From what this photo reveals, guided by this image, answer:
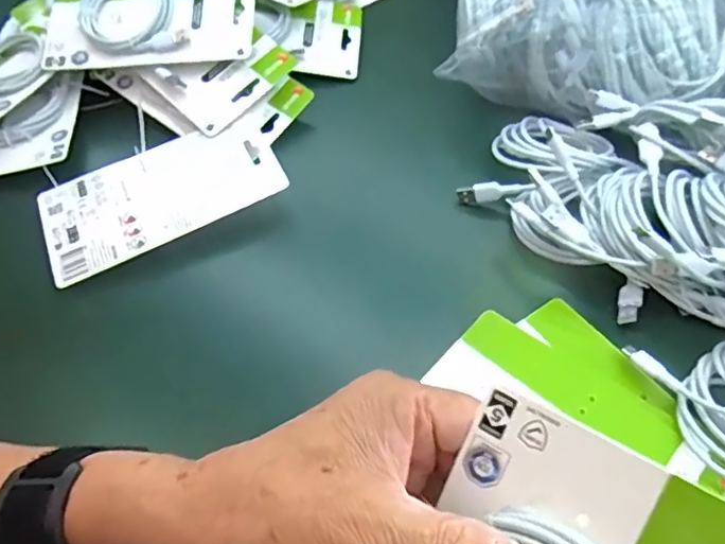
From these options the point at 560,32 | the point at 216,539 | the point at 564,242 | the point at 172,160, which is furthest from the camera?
the point at 172,160

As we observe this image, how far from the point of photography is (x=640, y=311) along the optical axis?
15.58 inches

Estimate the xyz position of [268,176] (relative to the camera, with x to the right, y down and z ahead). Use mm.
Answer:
(-72, -73, 462)

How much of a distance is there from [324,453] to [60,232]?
335 millimetres

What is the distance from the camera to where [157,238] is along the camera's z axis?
1.467 feet

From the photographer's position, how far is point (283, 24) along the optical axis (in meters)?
0.551

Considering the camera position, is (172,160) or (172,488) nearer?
(172,488)

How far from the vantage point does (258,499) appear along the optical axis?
21.2 cm

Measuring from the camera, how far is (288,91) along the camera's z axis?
51.5 cm

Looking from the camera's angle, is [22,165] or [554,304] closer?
[554,304]

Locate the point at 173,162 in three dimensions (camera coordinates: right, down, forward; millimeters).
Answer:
(-154, -89, 488)

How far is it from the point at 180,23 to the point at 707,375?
18.50 inches

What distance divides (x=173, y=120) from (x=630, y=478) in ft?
1.485

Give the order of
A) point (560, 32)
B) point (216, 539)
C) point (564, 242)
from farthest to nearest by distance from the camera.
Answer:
point (560, 32)
point (564, 242)
point (216, 539)

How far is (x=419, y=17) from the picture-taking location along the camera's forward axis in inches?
24.16

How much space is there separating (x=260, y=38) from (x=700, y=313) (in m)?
0.396

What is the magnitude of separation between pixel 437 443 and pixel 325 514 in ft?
0.186

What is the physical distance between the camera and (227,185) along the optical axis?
0.461 metres

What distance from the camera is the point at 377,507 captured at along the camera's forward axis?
20.9cm

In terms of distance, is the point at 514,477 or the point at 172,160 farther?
the point at 172,160

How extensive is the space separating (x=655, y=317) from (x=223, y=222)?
312 millimetres

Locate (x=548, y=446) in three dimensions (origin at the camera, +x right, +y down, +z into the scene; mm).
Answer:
(70, 65, 225)

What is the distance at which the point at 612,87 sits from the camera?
1.457 ft
